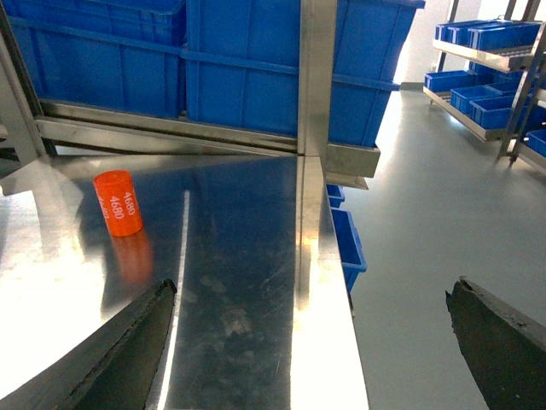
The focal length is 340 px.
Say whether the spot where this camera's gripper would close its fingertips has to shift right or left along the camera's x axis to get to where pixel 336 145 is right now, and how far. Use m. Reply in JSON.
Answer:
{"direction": "right", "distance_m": 0.130}

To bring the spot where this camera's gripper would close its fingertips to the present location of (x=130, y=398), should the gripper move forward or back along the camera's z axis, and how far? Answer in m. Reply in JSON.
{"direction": "back", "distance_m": 0.021}

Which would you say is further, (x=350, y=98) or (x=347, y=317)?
(x=350, y=98)

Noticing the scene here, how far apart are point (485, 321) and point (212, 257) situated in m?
0.39

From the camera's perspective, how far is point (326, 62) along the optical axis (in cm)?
64.9

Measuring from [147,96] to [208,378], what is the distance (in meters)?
0.73

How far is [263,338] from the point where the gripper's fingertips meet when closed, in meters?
0.26

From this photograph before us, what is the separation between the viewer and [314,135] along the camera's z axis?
72.3cm

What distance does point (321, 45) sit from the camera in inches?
24.97

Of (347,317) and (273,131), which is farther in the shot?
(273,131)

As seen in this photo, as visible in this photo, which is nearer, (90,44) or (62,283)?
(62,283)

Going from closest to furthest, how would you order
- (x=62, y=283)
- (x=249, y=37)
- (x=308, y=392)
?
(x=308, y=392) < (x=62, y=283) < (x=249, y=37)

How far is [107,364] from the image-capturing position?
0.07 meters

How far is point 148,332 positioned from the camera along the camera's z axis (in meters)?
0.09

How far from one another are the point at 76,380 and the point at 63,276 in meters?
0.41

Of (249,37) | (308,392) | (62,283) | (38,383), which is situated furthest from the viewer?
(249,37)

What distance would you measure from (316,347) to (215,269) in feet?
0.53

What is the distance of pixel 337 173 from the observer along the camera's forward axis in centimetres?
83.4

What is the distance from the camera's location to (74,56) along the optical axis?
0.79m

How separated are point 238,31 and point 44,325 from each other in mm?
627

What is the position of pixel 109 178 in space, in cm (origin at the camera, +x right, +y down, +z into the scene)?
(-22.7, -4.5, 46.0)

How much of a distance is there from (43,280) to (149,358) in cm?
40.3

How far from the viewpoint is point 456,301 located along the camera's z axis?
98 millimetres

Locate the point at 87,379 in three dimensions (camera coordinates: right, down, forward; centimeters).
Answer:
(-3.7, 3.3, 6.6)

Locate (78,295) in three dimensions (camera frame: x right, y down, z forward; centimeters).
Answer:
(-22.4, 9.5, 38.4)

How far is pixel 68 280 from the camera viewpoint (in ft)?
1.33

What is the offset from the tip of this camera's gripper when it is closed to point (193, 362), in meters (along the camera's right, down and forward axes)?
(-0.086, 0.116, 0.210)
